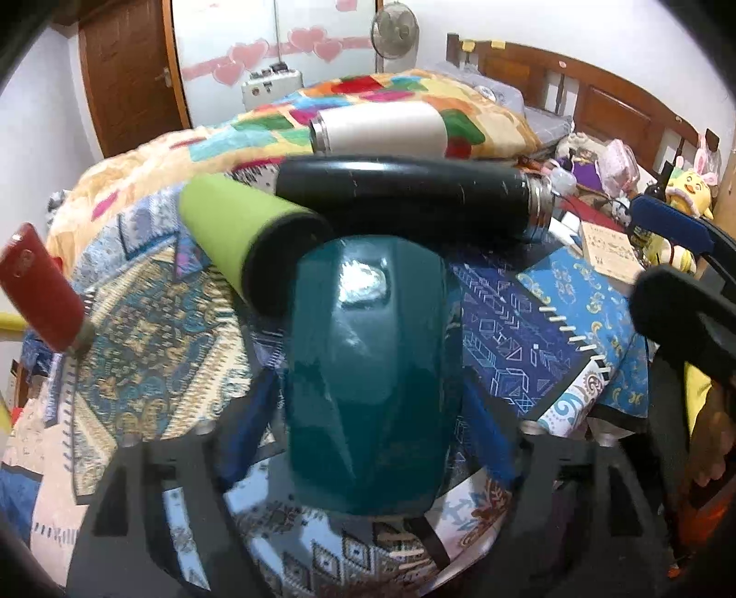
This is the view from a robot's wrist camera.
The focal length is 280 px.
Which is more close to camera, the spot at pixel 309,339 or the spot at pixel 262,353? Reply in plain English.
Of the two, the spot at pixel 309,339 and the spot at pixel 262,353, the one nearest the camera is the spot at pixel 309,339.
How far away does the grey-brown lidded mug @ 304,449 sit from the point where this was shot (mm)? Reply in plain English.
I can't see the grey-brown lidded mug here.
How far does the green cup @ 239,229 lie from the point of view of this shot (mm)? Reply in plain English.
The camera sees the green cup @ 239,229 at a depth of 135 millimetres.
